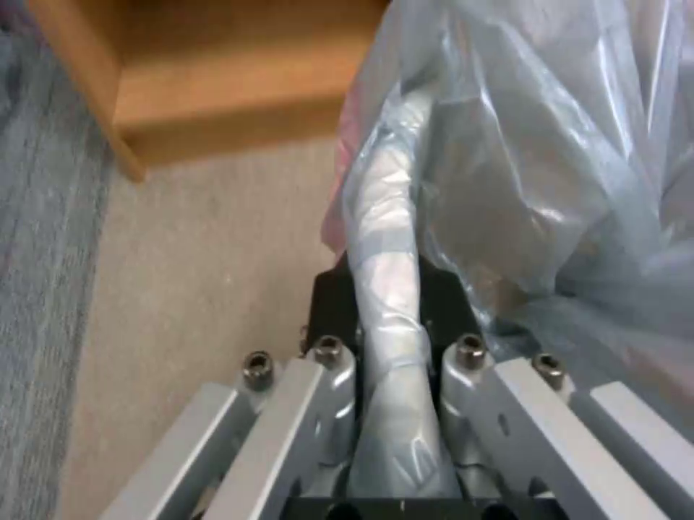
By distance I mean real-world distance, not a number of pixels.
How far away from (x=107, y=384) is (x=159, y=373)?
0.050 m

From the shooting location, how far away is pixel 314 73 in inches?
16.58

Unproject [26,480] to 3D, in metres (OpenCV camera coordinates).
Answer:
(-0.284, 0.148, 0.314)

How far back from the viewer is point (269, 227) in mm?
416

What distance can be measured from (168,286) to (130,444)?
123 millimetres

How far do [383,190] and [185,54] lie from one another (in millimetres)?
412

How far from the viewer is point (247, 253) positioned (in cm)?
40.2

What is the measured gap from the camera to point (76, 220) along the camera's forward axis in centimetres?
42.1

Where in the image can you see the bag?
(506, 180)

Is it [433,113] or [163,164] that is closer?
[433,113]

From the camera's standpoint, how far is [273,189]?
17.16 inches

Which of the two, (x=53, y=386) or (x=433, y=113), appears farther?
(x=53, y=386)

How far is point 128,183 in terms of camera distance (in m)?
0.440

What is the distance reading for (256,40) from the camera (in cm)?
44.2

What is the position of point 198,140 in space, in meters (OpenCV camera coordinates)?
(-0.179, -0.108, 0.428)

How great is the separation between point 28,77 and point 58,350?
1.156 ft

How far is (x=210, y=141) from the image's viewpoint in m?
0.432

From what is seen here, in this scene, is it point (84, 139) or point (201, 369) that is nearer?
point (201, 369)
